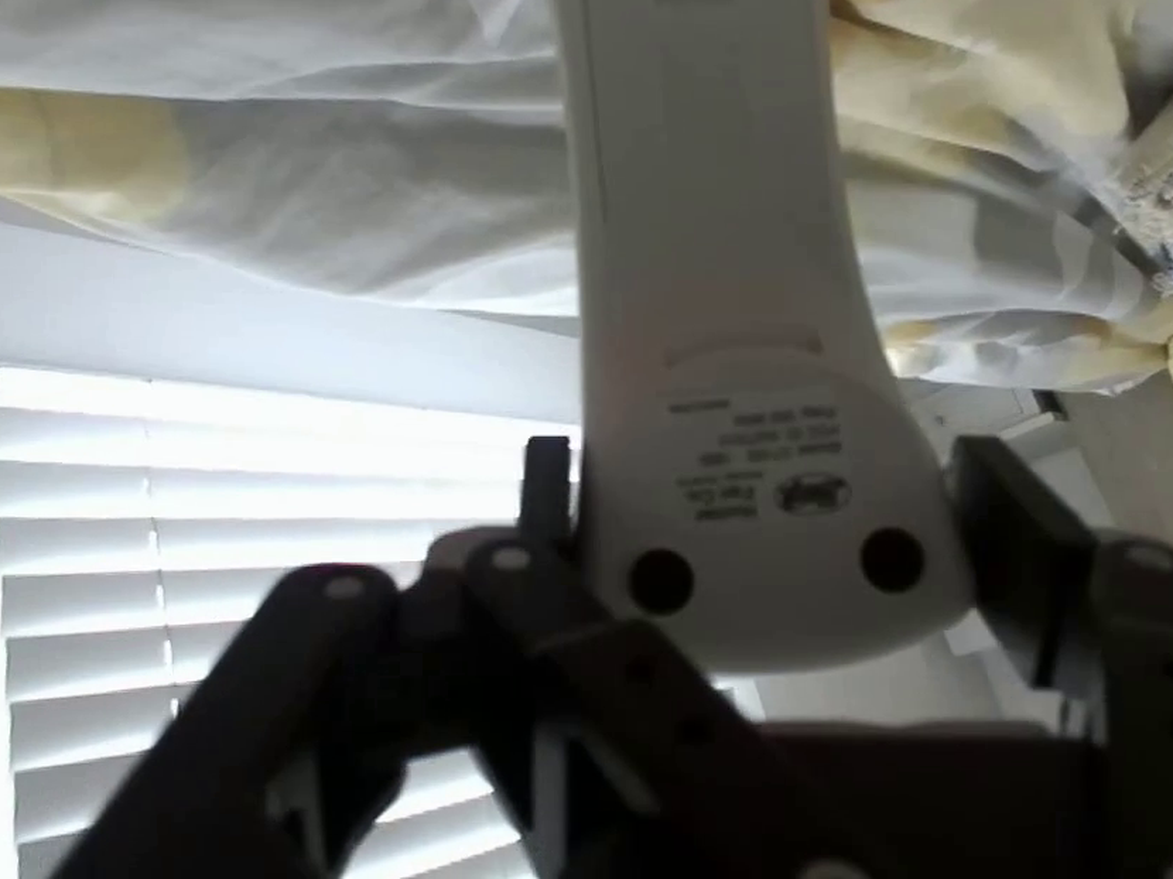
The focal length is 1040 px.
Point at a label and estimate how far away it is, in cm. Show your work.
Location: (762, 438)
Edges: (688, 461), (846, 449)
Span in the image = √((846 − 688)² + (461 − 449)²) = 158 px
True span ≈ 2.2 cm
Depth = focal length × true span ÷ span in the image = 1040 × 2.2 ÷ 158 = 14.5 cm
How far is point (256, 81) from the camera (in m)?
0.448
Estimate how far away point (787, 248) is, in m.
0.164
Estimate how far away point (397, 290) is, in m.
0.620
